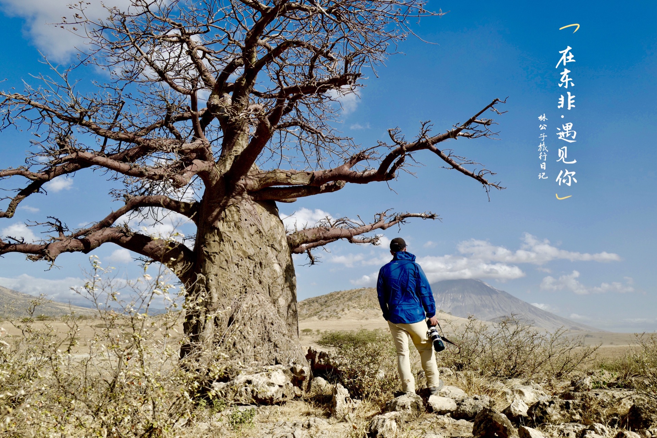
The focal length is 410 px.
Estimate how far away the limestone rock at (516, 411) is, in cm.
403.9
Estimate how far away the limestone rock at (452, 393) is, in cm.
517.6
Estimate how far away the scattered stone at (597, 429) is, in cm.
333.4
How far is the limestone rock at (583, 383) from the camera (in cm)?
509.8
